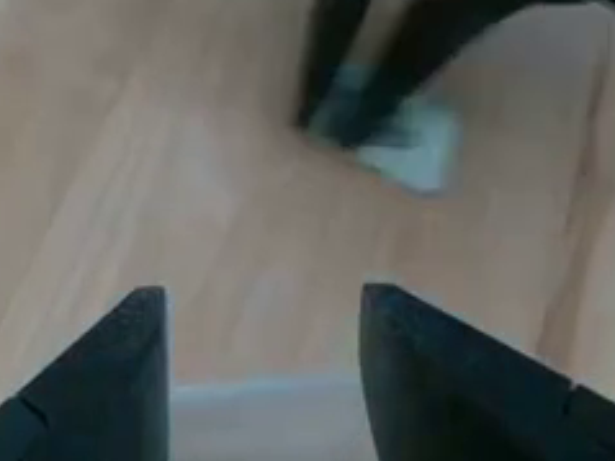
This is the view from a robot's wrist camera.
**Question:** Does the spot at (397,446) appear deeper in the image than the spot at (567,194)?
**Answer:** No.

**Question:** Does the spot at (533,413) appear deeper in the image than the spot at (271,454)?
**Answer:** No.

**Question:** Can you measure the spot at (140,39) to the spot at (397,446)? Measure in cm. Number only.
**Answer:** 19.3

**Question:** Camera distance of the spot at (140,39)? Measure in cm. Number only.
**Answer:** 25.8

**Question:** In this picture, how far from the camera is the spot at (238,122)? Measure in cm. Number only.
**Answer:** 25.5

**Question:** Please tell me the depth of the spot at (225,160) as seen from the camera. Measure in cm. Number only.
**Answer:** 25.0

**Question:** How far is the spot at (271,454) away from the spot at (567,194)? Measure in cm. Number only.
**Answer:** 12.5

